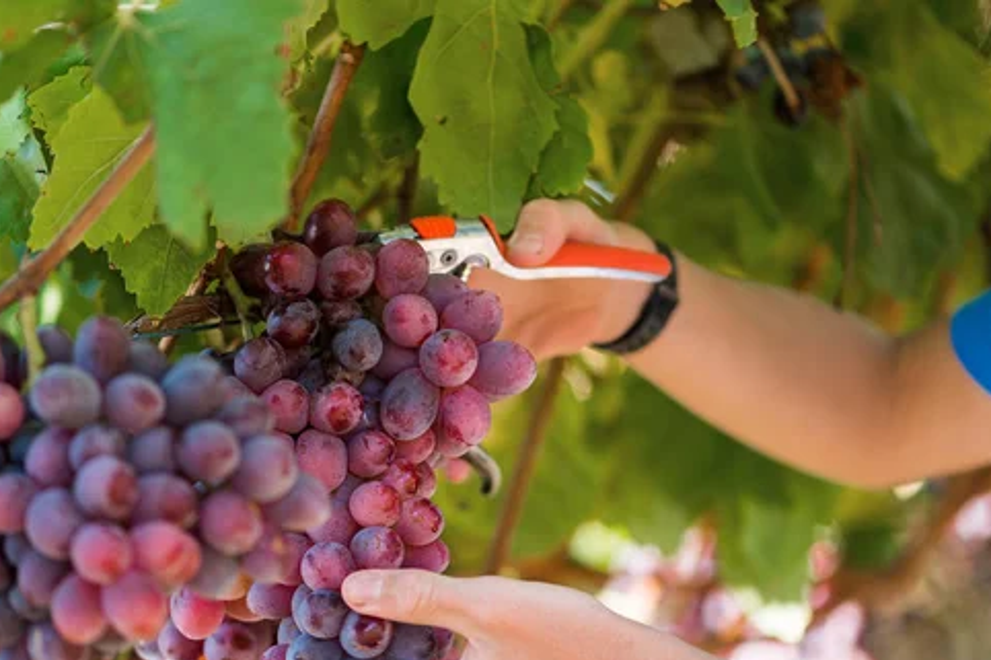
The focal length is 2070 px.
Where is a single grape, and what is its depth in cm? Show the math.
Pixel: (410, 406)
Opposite edges: (399, 438), (420, 371)
Apparent size = √((420 − 399)² + (438 − 371)²) = 70 px
Physical size ≈ 2.7 cm
Distance from the camera = focal length × physical size / apparent size = 2070 × 2.7 / 70 = 79.8 cm
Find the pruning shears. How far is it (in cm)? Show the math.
Pixel: (492, 253)
Opposite edges: (379, 235), (671, 272)
Apparent size = √((671 − 379)² + (272 − 235)²) = 294 px
Physical size ≈ 12.9 cm
Distance from the camera = focal length × physical size / apparent size = 2070 × 12.9 / 294 = 90.8 cm
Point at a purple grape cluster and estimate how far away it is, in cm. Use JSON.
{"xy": [366, 443], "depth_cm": 78.8}
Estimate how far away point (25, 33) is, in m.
0.698
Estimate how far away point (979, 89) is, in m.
1.313
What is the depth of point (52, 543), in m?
0.649
